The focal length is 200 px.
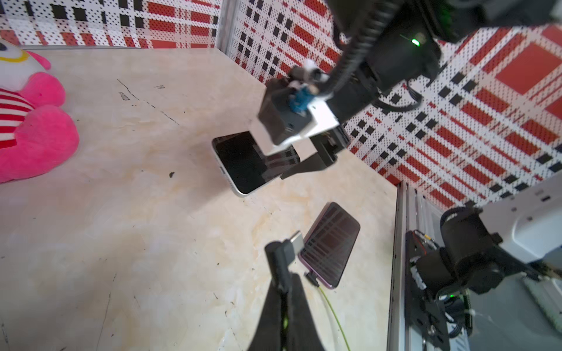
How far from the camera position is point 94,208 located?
0.226 meters

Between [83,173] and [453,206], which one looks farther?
[453,206]

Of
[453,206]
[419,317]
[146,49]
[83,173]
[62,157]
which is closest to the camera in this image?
[62,157]

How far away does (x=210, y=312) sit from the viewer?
0.211 metres

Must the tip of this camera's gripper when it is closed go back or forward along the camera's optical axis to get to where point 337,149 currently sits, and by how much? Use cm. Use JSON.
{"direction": "forward", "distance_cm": 12.8}

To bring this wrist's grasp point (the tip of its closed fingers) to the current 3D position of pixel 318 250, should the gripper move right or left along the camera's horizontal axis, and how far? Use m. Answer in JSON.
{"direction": "right", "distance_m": 0.054}

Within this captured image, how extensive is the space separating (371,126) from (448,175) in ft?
0.791

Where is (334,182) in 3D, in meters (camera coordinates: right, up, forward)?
(0.117, -0.019, 0.458)

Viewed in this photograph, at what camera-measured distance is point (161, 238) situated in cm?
23.6

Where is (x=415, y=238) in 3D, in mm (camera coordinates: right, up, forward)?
(280, -130, 423)

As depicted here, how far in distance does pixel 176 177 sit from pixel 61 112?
132mm

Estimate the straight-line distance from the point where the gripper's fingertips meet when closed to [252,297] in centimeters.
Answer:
17.0

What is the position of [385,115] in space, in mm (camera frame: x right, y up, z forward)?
(290, 156, 563)

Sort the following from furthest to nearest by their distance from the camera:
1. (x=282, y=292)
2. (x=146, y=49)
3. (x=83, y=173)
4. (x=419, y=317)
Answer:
(x=146, y=49)
(x=419, y=317)
(x=83, y=173)
(x=282, y=292)

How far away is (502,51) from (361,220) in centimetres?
44.1

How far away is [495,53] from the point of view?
415mm

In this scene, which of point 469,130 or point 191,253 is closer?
point 191,253

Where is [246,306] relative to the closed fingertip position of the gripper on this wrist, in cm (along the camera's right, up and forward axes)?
(-4.3, -9.3, 13.2)

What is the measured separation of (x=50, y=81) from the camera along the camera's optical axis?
9.01 inches

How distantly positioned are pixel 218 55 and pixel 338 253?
0.640 metres

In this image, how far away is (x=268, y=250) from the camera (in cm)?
7.7

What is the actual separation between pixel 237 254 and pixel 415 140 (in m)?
0.551

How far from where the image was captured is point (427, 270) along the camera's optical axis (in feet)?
1.118

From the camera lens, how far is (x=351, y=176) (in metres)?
0.502

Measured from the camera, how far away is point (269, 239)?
29.5 cm

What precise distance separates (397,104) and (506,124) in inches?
9.04

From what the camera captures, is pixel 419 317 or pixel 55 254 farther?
pixel 419 317
